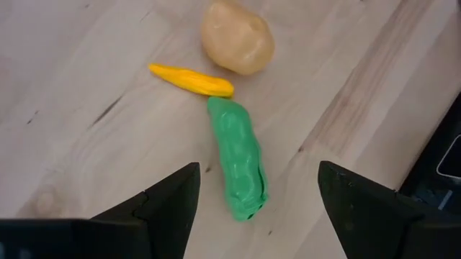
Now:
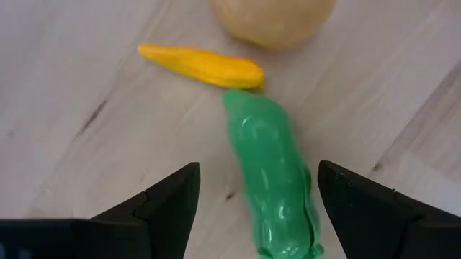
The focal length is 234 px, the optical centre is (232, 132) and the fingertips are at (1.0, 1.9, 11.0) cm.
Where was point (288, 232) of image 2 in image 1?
[248, 186]
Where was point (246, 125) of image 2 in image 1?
[224, 117]
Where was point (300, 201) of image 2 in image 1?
[256, 163]
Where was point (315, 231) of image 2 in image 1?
[264, 184]
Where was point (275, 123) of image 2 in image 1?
[241, 119]
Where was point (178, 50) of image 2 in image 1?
[179, 69]
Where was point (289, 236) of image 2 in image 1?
[248, 188]
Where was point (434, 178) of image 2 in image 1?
[331, 155]
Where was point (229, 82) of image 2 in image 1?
[212, 92]
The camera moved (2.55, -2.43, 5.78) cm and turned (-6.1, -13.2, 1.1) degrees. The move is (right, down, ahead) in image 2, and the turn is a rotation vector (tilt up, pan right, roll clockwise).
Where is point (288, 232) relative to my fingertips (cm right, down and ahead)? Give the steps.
In image 1: (248, 186)
Lens distortion: small
Without the rotation = (248, 186) rotated by (6.1, 13.2, -1.1) degrees = (304, 161)
Disparity in y = 161 − 232 = -71 px
Pixels from centre = 161 − 132 = 29 px
Depth = (focal length × move down − pixels from centre × move ahead) / disparity = (234 × (-2.43) − 29 × 5.78) / (-71) = (-568.62 − 167.62) / (-71) = -736.24 / (-71) = 10.4 cm
Right of the camera = (x − centre x) × depth / focal length = (288 − 232) × 10.4 / 234 = 2.5 cm
Down from the camera = (y − centre y) × depth / focal length = (232 − 132) × 10.4 / 234 = 4.4 cm
From the fingertips = (right, down, depth) − fingertips = (2.5, 4.4, 10.4) − (1.0, 1.9, 11.0) = (1.5, 2.5, -0.6) cm
If I closed now, would that point be between the fingertips? no
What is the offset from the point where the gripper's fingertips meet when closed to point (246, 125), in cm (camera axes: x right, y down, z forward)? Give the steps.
In image 1: (224, 117)
Lens distortion: small
Without the rotation = (224, 117) rotated by (6.1, 13.2, -1.1) degrees = (278, 91)
Disparity in y = 91 − 125 = -34 px
Pixels from centre = 91 − 132 = -41 px
Depth = (focal length × move down − pixels from centre × move ahead) / disparity = (234 × (-2.43) − (-41) × 5.78) / (-34) = (-568.62 − (-236.98)) / (-34) = -331.64 / (-34) = 9.8 cm
Right of the camera = (x − centre x) × depth / focal length = (246 − 232) × 9.8 / 234 = 0.6 cm
Down from the camera = (y − centre y) × depth / focal length = (125 − 132) × 9.8 / 234 = -0.3 cm
From the fingertips = (right, down, depth) − fingertips = (0.6, -0.3, 9.8) − (1.0, 1.9, 11.0) = (-0.4, -2.2, -1.2) cm
If I closed now, would that point be between the fingertips? no
